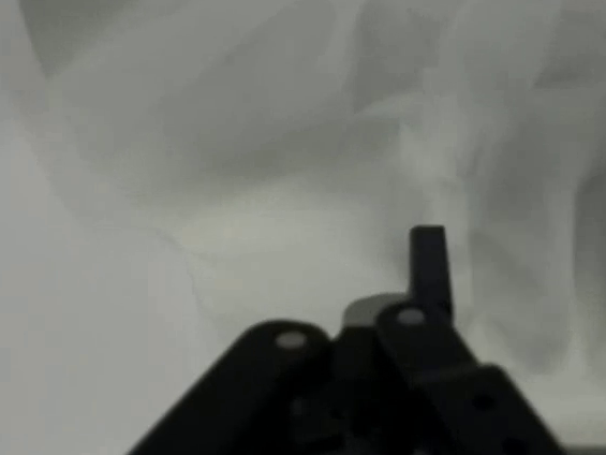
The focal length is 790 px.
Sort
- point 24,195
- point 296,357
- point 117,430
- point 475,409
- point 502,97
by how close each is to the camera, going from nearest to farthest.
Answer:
point 475,409
point 296,357
point 502,97
point 24,195
point 117,430

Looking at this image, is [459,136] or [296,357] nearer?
[296,357]

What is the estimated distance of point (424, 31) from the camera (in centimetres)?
15.6

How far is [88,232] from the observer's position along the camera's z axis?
0.197 metres

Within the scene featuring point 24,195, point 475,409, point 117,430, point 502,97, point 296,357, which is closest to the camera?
point 475,409

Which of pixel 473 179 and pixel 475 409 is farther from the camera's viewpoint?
pixel 473 179

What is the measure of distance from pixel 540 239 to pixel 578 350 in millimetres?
28

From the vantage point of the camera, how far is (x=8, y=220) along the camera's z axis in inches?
7.89

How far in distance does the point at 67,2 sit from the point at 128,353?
0.087m

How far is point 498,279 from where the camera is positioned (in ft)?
0.552

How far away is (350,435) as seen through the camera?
12.2cm

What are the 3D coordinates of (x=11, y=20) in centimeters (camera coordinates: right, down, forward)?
(-6.3, -4.5, 18.0)

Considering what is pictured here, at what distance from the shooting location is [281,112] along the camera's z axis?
0.169 metres

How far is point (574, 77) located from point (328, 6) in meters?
0.052

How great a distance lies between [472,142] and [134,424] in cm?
11.8

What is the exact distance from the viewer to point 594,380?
17.4 cm

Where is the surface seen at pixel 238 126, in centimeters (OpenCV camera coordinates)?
(-1.4, -2.2, 17.3)

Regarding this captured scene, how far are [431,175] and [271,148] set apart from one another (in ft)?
0.116

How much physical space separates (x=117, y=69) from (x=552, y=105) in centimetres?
9.3

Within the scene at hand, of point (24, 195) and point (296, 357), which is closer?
point (296, 357)

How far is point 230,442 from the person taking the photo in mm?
100

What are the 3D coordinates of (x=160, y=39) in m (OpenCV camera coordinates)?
(-0.030, -0.040, 0.171)

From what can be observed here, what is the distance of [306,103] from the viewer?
0.168m
